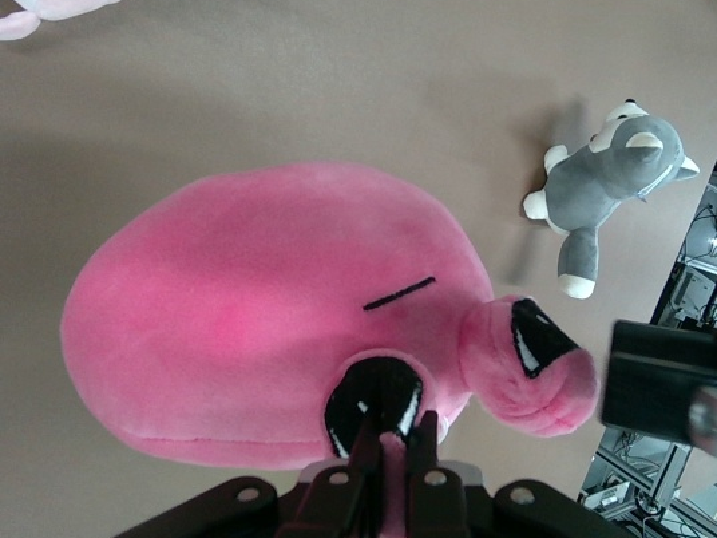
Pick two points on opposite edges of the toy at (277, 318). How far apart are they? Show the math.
Real size ≈ 15.0 cm
Edges: (61, 347), (491, 291)
Size in pixels = √((491 - 61)² + (347 - 291)²) = 434 px
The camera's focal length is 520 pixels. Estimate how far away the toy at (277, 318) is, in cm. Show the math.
Distance from the camera = focal length · real size / size in pixels = 520 · 15.0 / 434 = 18.0 cm
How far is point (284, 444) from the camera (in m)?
0.174
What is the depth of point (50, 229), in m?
0.392
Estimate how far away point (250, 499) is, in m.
0.108
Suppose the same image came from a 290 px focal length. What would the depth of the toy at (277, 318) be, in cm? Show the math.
Distance from the camera = focal length · real size / size in pixels = 290 · 15.0 / 434 = 10.0 cm
